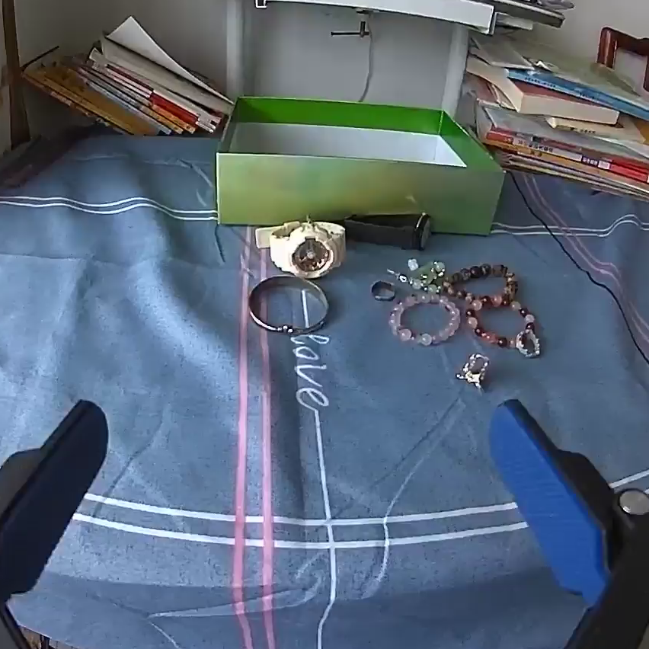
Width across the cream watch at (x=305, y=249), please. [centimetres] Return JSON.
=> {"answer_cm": 6.0}
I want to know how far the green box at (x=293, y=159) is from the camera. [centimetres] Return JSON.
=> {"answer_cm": 39.9}
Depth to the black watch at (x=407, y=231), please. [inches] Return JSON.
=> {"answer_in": 16.0}
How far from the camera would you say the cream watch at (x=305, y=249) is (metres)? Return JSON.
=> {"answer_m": 0.367}
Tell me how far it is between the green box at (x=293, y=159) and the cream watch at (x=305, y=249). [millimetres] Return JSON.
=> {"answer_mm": 86}
